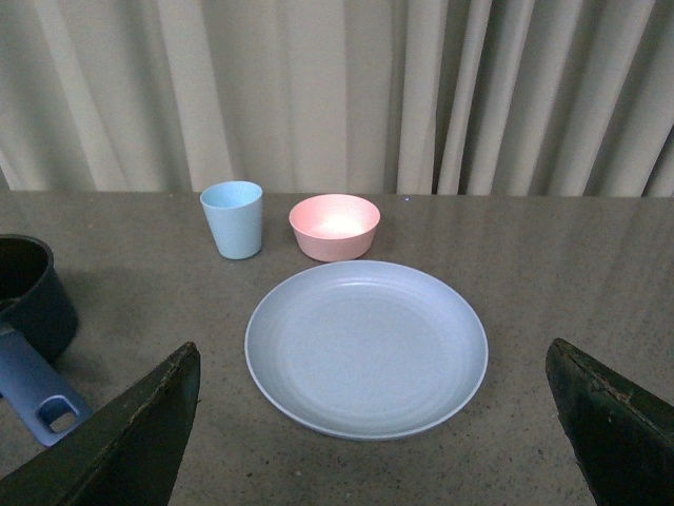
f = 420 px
**Question:** Do you know how far the fingertips are from the pot @ 37,299? No need to be exact. Say it as you would aloud.
**Answer:** Forty centimetres

